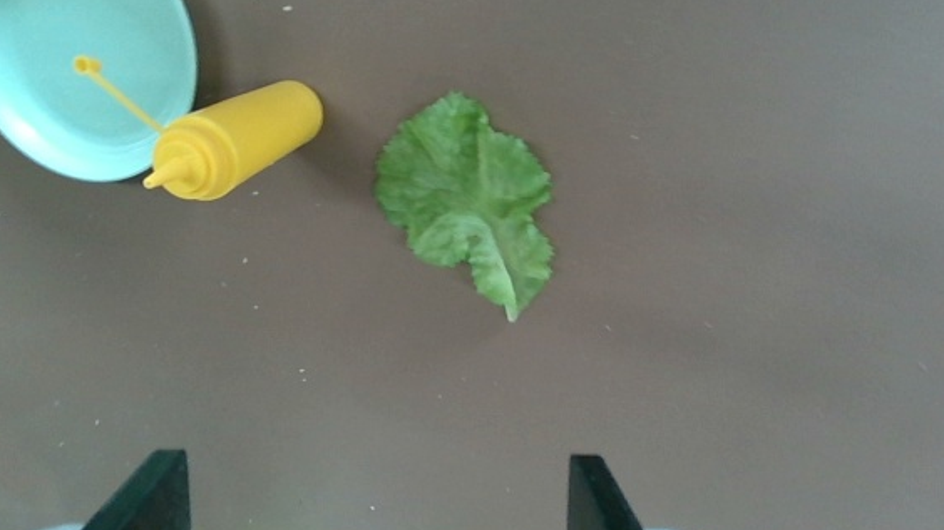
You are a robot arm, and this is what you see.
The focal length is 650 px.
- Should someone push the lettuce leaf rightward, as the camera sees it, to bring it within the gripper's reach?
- No
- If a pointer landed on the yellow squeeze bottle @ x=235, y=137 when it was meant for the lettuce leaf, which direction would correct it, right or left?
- Right
